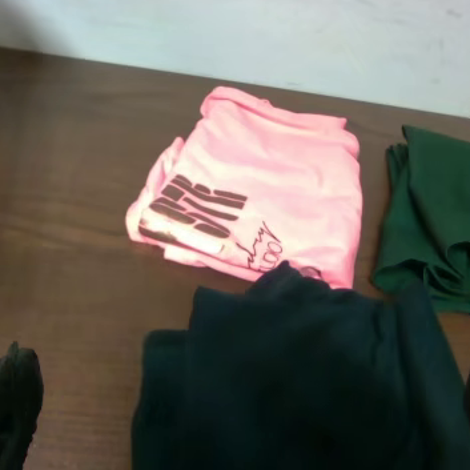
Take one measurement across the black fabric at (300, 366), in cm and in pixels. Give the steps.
True span ≈ 17.6 cm
Edge pixels: (144, 366), (456, 366)
Apparent span = 456 − 144 = 312 px
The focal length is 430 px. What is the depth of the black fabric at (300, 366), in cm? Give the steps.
Depth = focal length × true span / apparent span = 430 × 17.6 / 312 = 24.3 cm
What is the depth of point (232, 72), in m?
0.587
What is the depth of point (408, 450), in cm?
22.3
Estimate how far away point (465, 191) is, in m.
0.400
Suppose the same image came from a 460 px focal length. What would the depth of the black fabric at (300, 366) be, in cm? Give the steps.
Depth = focal length × true span / apparent span = 460 × 17.6 / 312 = 25.9 cm
